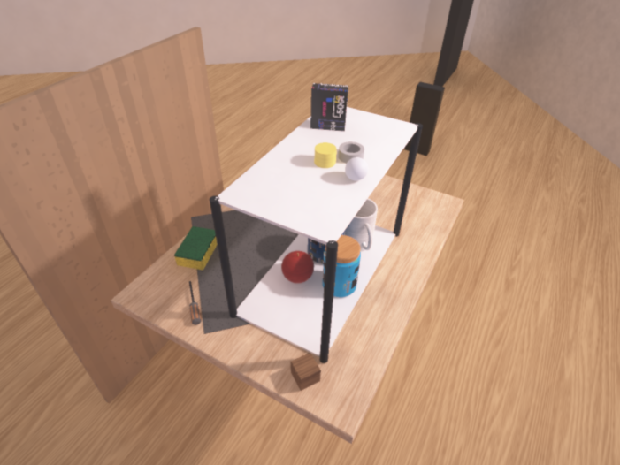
What's the camera's distance to the ball located at (356,169)? In inches, please. -> 27.9 inches.
How far is the cylinder located at (325,155) from where the picture was taken? In inches, please. -> 29.3 inches.
Now determine: the screwdriver located at (194,308) or pixel (235,252), which is farther from the camera? -> Pixel (235,252).
Give me the direct distance from the ball located at (356,169) to the cylinder located at (325,155). In inches, please. -> 2.8 inches.
Give the depth of the sponge located at (196,248) relative to the camera. In inches, please. -> 39.2 inches.
